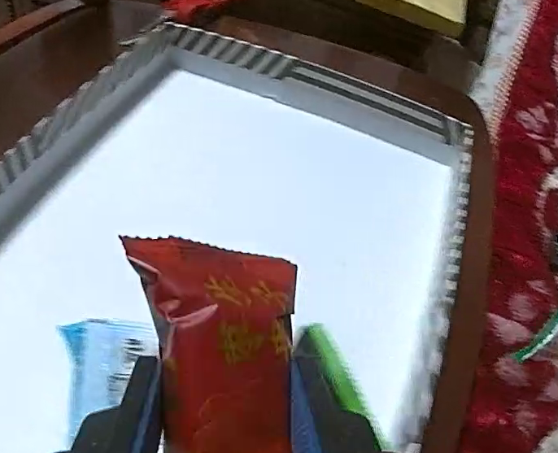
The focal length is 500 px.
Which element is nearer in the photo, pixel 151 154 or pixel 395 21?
pixel 151 154

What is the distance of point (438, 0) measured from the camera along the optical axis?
0.530 meters

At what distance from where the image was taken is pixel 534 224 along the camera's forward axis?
1.129ft

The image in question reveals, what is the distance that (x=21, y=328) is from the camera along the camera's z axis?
20.2 centimetres

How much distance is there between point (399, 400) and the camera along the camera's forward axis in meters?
0.212

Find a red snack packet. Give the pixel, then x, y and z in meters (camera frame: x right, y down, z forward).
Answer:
(222, 374), at (-0.012, 0.033, 0.107)

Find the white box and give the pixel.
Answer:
[231, 138]

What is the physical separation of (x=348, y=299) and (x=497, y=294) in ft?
0.392

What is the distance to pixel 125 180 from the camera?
27.1 centimetres

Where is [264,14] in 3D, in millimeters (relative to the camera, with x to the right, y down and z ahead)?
(-13, -266, 588)

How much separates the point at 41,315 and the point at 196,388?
0.140m

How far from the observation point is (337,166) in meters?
0.312

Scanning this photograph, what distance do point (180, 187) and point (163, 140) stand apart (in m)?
0.042

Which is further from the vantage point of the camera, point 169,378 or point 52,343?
point 52,343

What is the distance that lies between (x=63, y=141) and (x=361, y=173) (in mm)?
181

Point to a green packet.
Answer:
(333, 366)

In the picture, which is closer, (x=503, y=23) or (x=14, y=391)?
(x=14, y=391)

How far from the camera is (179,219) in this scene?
0.261 metres

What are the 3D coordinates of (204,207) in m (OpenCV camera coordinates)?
(-0.040, -0.010, 0.270)

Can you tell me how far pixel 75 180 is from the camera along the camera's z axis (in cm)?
26.5

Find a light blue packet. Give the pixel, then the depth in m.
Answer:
[101, 357], 0.178 m
